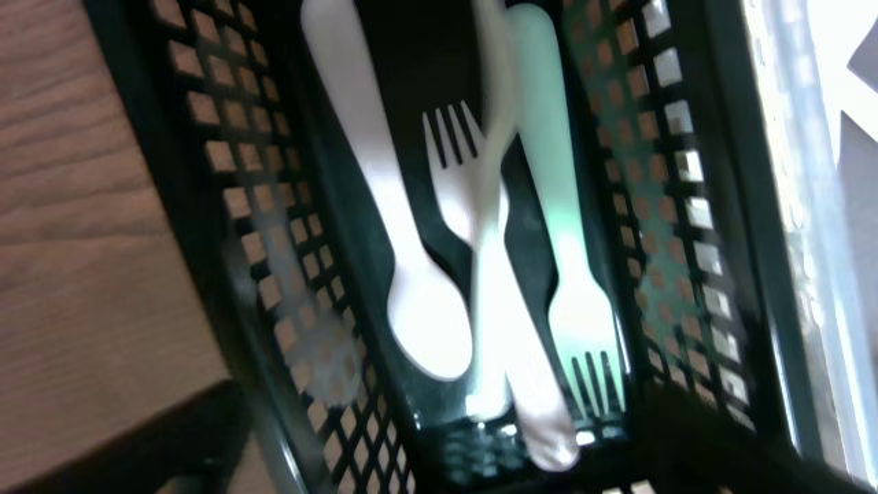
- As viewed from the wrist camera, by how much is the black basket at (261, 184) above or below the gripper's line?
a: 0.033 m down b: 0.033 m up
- b
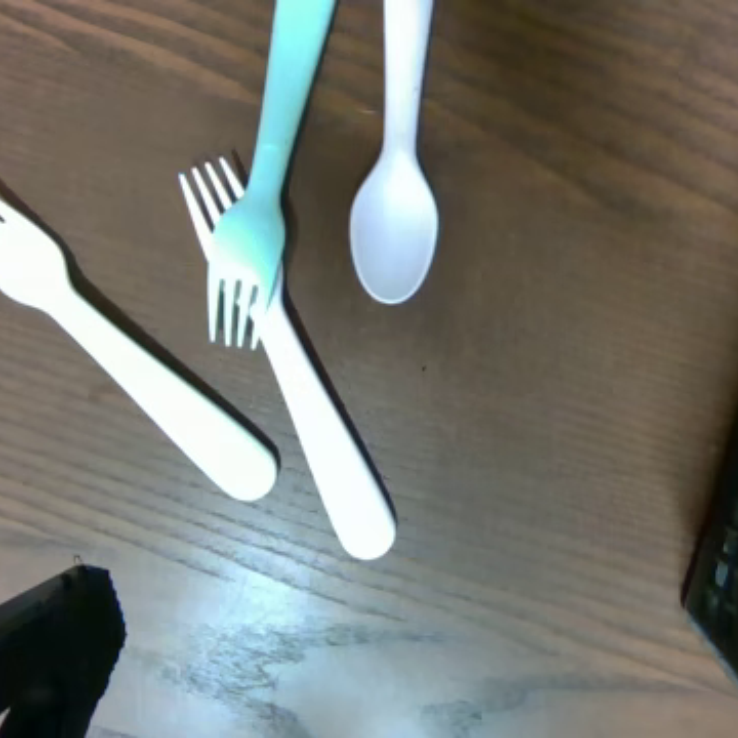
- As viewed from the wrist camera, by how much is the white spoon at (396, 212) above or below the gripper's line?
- 0.015 m up
